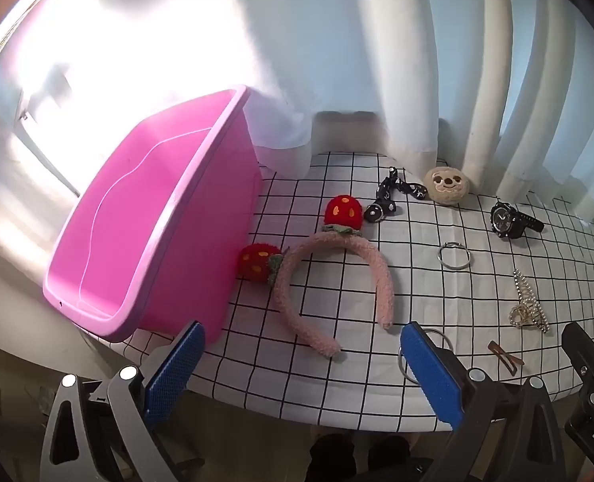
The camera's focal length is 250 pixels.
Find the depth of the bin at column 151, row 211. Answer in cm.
40.7 centimeters.
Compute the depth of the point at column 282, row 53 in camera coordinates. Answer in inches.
9.8 inches.
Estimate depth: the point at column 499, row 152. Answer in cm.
28.6 centimeters.
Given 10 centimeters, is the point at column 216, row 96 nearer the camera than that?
No.
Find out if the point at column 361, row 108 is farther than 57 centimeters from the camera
No.
